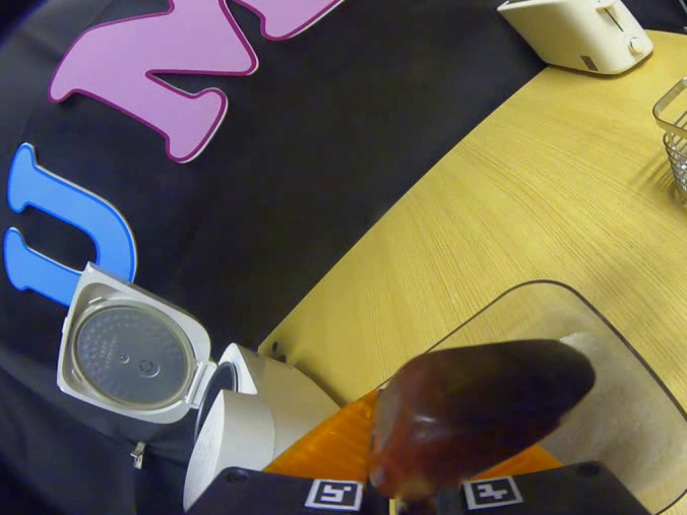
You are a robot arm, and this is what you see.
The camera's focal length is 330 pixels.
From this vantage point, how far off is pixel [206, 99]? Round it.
The range from the camera to pixel [206, 99] is 34 cm.
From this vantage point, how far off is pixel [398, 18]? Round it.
The range from the camera to pixel [398, 18] is 33 cm.
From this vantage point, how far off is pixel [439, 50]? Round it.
The range from the camera to pixel [439, 50] is 37 cm.
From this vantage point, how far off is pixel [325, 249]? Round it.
The range from the camera to pixel [325, 249] is 58 cm.
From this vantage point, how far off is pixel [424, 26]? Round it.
The range from the camera to pixel [424, 26] is 34 cm.
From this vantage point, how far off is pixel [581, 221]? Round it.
The range from the camera to pixel [581, 221] is 26 cm.
